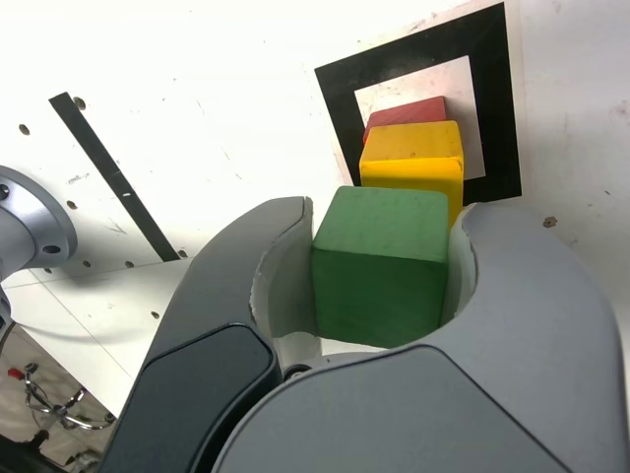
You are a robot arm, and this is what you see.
Q1. How far away from the viewer does point (339,86) sit? Tell me briefly.
A1. About 0.22 m.

Q2. Estimate the distance between the camera and point (210,112). Tell me briefly.
A2. About 0.25 m.

Q3. Ranking point (141,329) and point (135,204) by distance from the camera, which comes out farther? Answer in a sentence.
A3. The more distant is point (141,329).

